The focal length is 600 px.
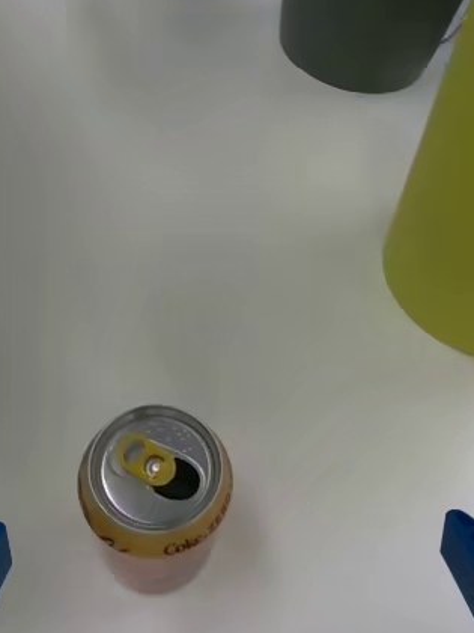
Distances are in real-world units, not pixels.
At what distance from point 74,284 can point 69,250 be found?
1.24 inches

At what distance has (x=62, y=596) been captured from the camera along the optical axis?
12.28 inches

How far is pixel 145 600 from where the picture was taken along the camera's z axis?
0.318 meters

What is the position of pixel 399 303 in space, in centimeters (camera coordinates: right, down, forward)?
(12.6, -0.9, 46.4)

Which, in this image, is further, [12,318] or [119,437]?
[12,318]

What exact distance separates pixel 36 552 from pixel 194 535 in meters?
0.141

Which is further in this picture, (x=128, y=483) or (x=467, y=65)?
(x=467, y=65)

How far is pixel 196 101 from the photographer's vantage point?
1.883 feet

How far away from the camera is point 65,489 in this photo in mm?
346

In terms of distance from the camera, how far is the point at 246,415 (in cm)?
39.4

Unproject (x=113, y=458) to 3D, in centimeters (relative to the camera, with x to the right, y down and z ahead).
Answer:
(-5.0, 5.8, 23.7)

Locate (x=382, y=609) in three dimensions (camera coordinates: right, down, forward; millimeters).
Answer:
(85, 171, 333)

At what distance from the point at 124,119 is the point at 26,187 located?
0.119m

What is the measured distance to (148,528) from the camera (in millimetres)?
224

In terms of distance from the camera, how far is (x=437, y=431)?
40.5 centimetres

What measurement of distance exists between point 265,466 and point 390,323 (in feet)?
0.512

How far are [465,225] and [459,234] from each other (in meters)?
0.011

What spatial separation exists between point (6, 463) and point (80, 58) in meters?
0.411

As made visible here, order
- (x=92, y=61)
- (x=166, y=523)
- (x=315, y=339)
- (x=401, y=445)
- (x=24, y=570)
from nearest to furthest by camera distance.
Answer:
(x=166, y=523) → (x=24, y=570) → (x=401, y=445) → (x=315, y=339) → (x=92, y=61)

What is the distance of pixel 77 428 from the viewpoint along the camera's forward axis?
36.9 cm

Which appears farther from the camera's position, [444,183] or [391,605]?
[444,183]

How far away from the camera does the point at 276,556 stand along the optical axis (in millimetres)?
343

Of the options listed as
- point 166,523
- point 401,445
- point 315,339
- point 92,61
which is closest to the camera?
point 166,523
